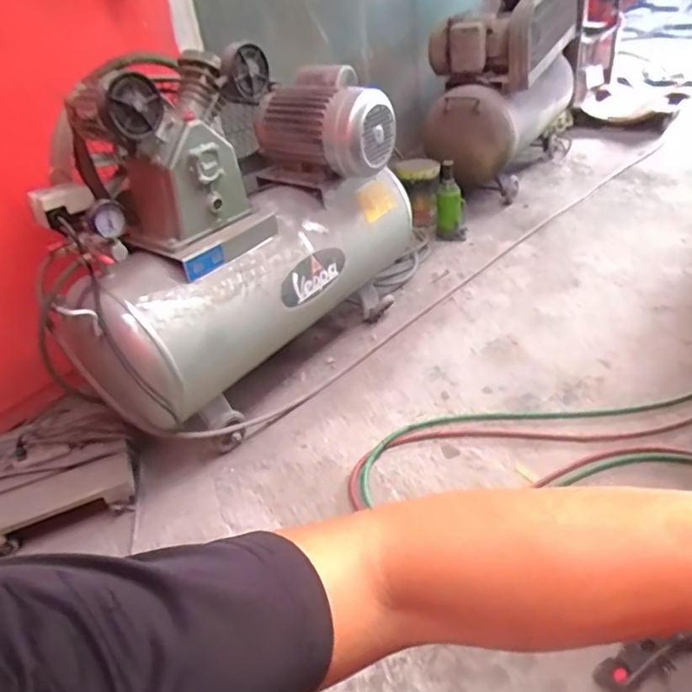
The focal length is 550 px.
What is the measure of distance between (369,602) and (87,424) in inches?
42.81

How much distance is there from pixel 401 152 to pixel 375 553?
198.3 centimetres

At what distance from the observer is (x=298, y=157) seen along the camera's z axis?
1.276 metres

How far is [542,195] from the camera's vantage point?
2.081m

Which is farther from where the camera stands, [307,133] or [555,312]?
[555,312]

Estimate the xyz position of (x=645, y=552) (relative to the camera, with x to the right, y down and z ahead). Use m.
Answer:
(0.132, 0.091, 0.244)

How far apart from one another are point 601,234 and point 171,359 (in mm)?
1454

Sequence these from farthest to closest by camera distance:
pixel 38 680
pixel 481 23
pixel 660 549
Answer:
pixel 481 23 → pixel 660 549 → pixel 38 680

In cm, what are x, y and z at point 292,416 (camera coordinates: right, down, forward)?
(-12.4, 16.4, 128.9)

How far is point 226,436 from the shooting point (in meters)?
1.205

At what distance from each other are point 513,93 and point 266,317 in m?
1.303

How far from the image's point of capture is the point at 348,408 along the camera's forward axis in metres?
1.291

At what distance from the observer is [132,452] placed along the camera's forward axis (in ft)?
4.015

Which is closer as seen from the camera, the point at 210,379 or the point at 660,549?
the point at 660,549

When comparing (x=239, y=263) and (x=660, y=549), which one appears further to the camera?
(x=239, y=263)

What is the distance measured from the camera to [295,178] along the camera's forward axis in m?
1.297

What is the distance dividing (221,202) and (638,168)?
1860 millimetres

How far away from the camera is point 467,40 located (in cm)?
184.2

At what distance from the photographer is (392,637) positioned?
0.289 metres

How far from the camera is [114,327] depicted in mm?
972

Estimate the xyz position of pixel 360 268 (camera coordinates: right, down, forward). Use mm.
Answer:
(36, -191, 1358)

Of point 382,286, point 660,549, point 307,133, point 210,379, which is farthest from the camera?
point 382,286

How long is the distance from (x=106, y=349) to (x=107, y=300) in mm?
87
